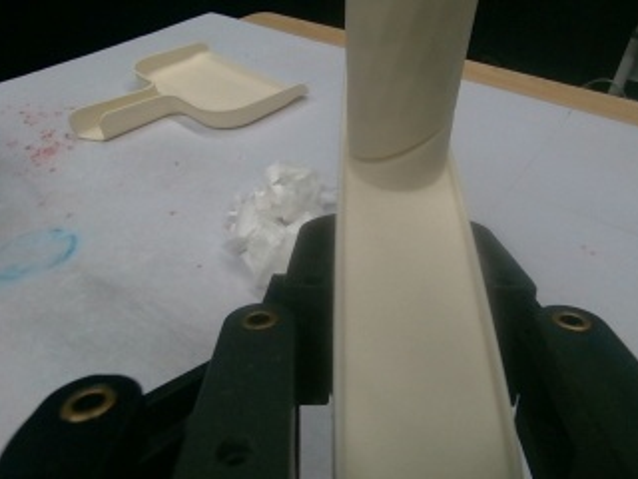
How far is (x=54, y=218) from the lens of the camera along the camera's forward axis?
312 mm

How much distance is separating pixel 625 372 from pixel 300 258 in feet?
0.197

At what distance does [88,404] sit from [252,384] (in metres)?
0.024

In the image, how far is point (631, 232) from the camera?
0.862 ft

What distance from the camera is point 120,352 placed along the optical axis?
22.8 centimetres

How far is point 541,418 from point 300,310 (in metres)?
0.044

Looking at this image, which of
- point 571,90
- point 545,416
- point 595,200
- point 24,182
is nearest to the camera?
point 545,416

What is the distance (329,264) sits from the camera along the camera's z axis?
3.51 inches

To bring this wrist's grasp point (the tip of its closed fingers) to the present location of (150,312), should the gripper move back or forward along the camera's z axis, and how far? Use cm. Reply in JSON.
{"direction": "forward", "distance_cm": 13.3}

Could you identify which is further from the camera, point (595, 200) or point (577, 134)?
point (577, 134)

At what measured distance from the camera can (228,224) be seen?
0.293 meters

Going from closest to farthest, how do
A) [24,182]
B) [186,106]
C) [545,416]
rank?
[545,416]
[24,182]
[186,106]

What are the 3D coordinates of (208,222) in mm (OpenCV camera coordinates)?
(-73, -11, 296)

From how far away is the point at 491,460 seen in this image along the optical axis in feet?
0.192

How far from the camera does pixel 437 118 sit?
9.1cm

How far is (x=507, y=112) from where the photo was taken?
383mm

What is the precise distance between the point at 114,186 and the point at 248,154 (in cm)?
10.1

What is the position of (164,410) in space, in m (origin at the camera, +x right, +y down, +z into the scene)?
(-0.023, 0.026, 0.068)

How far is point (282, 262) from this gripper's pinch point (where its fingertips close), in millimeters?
149

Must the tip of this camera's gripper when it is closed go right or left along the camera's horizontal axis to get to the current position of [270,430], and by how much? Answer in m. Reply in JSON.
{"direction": "left", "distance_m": 0.024}

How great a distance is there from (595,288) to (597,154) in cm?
14.9

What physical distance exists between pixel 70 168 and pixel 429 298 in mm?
358

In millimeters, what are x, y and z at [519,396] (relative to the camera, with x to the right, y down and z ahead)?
(35, 27, 72)

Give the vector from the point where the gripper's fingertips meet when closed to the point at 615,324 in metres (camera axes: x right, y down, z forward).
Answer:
(0.138, 0.038, 0.104)

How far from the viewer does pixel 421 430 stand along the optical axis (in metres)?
0.062

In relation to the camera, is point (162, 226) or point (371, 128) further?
point (162, 226)

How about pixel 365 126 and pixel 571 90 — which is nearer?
pixel 365 126
